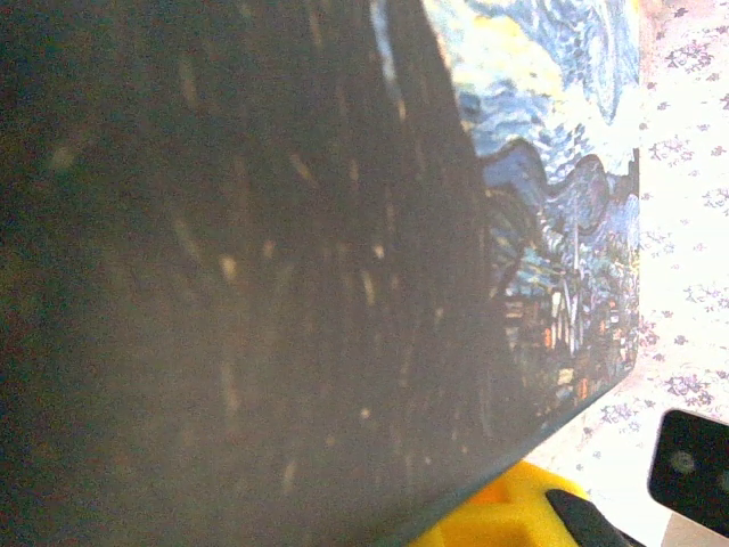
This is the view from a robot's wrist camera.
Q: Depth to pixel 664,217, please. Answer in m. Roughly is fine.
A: 0.56 m
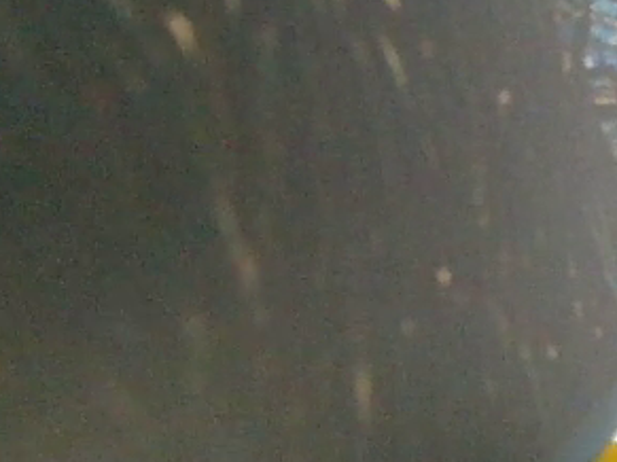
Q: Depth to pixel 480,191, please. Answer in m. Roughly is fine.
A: 0.06 m
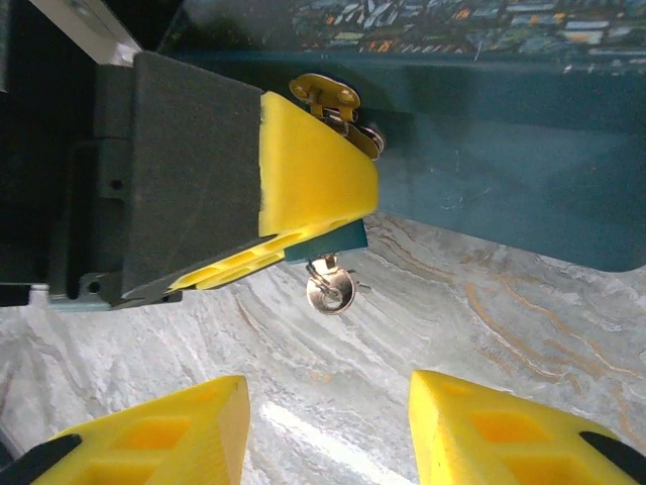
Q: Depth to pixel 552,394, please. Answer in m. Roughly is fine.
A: 0.16 m
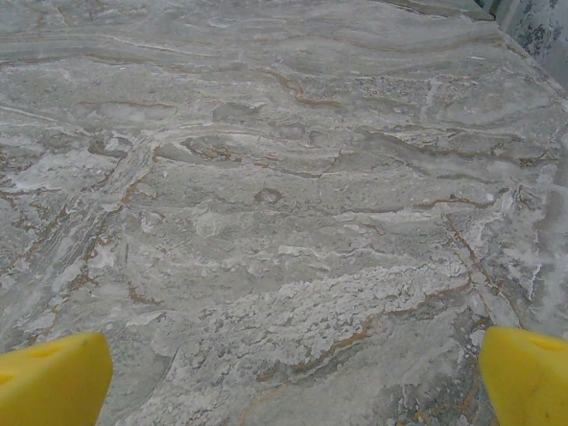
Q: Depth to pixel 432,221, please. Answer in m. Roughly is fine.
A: 0.20 m
